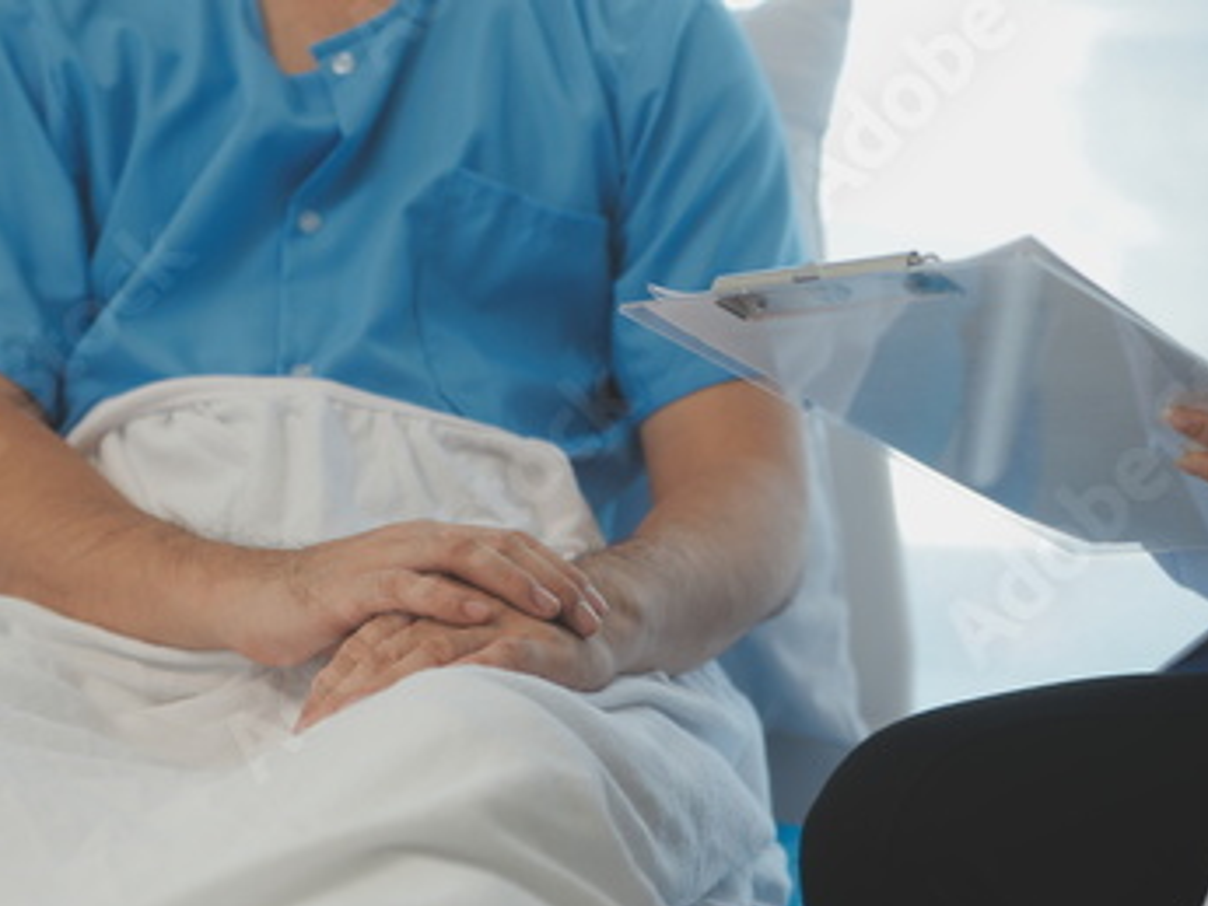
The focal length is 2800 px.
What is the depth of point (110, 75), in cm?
187.1
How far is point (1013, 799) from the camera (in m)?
1.46
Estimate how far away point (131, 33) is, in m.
1.87
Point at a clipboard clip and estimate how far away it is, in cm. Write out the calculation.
Pixel: (814, 281)
Opposite edges: (712, 295), (936, 260)
Apparent size = √((936 - 712)² + (295 - 260)²) = 227 px
Real size ≈ 10.5 cm
Depth = focal length · real size / apparent size = 2800 · 10.5 / 227 = 129.5 cm
